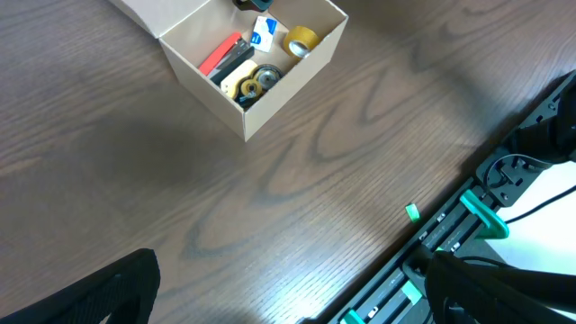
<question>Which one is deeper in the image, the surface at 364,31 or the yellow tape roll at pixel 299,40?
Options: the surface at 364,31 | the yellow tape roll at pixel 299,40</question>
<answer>the surface at 364,31</answer>
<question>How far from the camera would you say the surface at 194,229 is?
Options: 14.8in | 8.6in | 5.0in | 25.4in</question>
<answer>14.8in</answer>
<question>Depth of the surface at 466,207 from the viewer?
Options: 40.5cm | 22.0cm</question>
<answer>40.5cm</answer>
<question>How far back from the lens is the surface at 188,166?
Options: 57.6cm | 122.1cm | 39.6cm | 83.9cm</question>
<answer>39.6cm</answer>
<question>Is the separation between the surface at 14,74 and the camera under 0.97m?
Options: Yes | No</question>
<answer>Yes</answer>
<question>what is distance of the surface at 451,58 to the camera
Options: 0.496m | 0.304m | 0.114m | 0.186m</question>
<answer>0.496m</answer>
